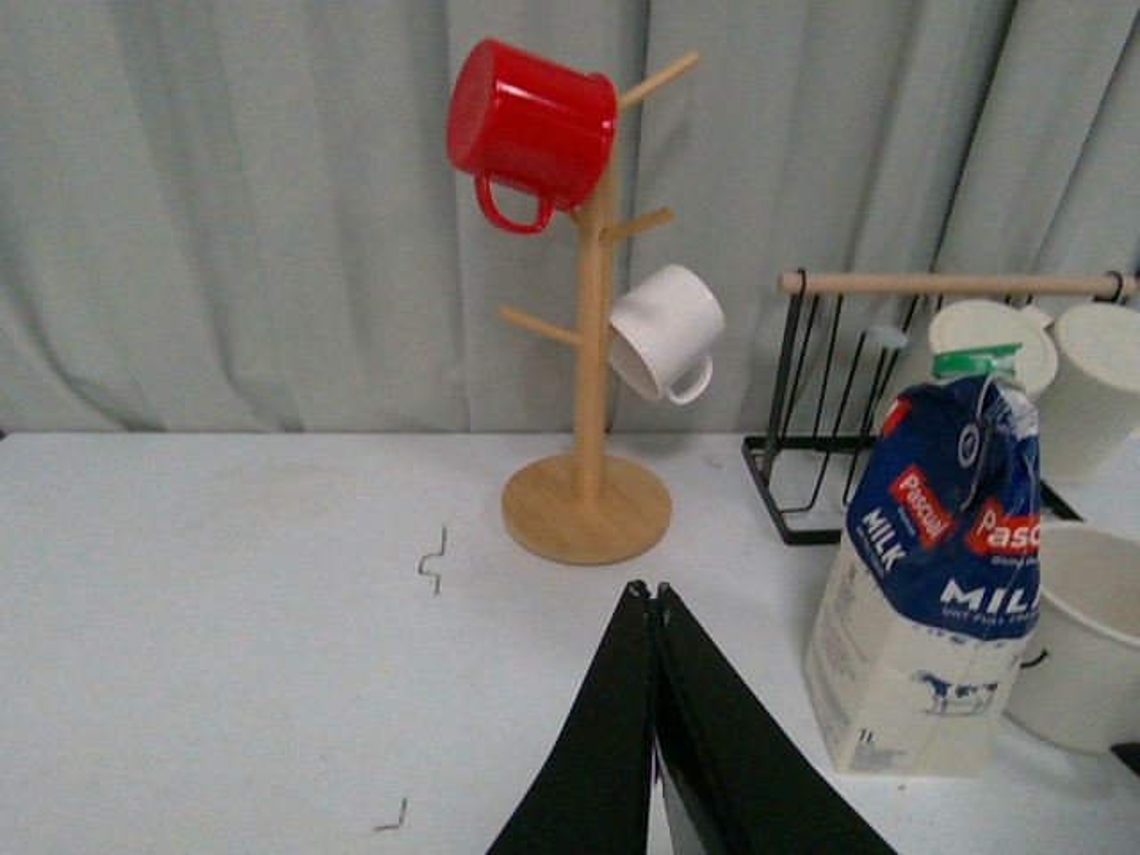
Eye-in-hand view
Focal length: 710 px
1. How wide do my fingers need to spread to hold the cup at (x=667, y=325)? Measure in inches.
3.4in
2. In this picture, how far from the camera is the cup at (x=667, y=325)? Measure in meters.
0.463m
